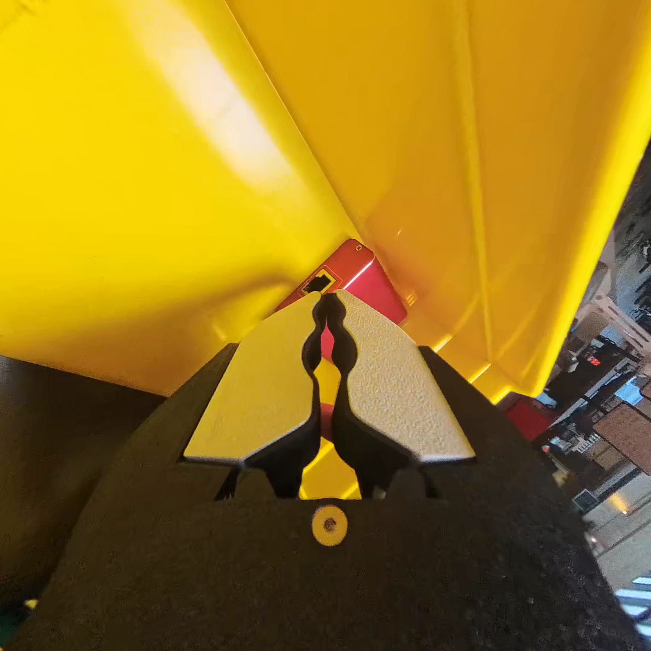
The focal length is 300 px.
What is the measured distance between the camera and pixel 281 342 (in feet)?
0.32

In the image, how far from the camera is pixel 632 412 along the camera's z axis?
160.8 cm

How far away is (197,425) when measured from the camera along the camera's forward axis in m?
0.07

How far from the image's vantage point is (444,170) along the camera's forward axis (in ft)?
0.23

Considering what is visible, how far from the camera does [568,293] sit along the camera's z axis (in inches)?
2.92

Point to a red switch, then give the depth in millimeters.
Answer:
[363, 286], 150 millimeters

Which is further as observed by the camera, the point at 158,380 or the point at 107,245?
the point at 158,380

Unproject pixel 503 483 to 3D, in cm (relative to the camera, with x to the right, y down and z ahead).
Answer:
(3.5, 3.1, 6.0)

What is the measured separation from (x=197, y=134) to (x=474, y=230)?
3.60 inches

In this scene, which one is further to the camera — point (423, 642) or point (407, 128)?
point (407, 128)

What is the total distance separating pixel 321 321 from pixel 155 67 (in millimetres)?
91

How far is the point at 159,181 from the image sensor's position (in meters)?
0.10

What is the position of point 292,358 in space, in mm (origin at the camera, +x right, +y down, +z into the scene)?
(-10, 9, 91)

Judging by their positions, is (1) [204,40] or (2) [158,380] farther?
(2) [158,380]

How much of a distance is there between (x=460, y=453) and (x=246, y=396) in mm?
52

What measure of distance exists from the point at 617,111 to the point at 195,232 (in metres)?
0.12

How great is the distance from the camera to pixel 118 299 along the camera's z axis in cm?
11.5

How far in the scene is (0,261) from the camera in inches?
3.57
